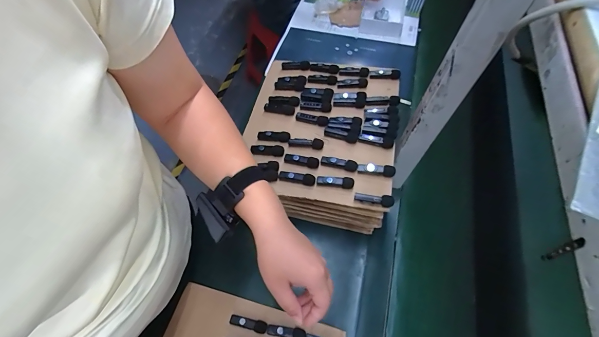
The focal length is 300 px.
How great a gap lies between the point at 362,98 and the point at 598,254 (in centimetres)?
48.2

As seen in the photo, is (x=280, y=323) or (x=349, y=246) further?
(x=349, y=246)

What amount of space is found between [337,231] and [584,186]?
18.84 inches

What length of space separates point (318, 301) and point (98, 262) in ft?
0.74

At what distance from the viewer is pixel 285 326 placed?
0.50 m

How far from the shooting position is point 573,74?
0.22 m

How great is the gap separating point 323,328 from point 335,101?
0.42m

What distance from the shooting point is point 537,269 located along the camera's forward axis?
0.67m

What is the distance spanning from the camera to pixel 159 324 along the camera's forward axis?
0.52 meters

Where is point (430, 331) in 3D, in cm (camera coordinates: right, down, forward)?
(22.5, 28.1, 51.0)

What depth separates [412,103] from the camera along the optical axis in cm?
76.6

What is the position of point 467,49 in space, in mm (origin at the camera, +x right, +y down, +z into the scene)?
(200, -143, 354)

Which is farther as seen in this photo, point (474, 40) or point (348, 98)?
point (348, 98)

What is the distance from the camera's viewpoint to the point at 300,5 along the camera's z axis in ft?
3.41

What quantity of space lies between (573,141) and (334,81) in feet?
1.59

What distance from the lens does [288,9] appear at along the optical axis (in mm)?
1294

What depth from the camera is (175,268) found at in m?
0.46

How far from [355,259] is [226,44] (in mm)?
1764

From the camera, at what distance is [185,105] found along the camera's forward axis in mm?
368

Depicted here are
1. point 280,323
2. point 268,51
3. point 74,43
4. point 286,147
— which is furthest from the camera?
point 268,51

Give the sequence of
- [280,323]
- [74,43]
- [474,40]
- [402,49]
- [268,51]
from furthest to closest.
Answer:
[268,51]
[402,49]
[280,323]
[474,40]
[74,43]

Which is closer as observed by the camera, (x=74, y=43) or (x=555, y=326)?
(x=74, y=43)

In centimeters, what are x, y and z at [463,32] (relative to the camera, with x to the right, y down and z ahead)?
(19.1, -15.9, 34.5)
